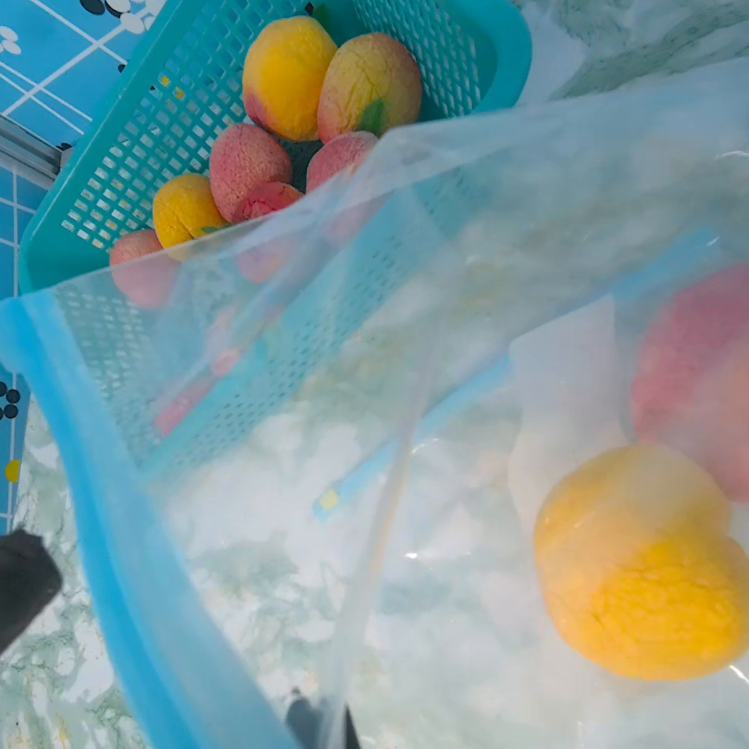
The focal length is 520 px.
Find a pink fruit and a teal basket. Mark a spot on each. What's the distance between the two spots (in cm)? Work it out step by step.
Pink fruit: at (250, 158), depth ≈ 37.2 cm
Teal basket: at (177, 102), depth ≈ 41.7 cm
Difference in the image plane ≈ 8.9 cm
Depth difference = 41.7 - 37.2 = 4.5 cm
Distance = √(difference in the image plane² + depth difference²) = √(8.9² + 4.5²) = 10.0 cm
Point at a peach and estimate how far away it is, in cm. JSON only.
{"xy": [292, 51], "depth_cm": 35.1}
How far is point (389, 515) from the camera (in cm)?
33.2
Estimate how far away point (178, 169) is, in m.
0.46
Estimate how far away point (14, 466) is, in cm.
66.8
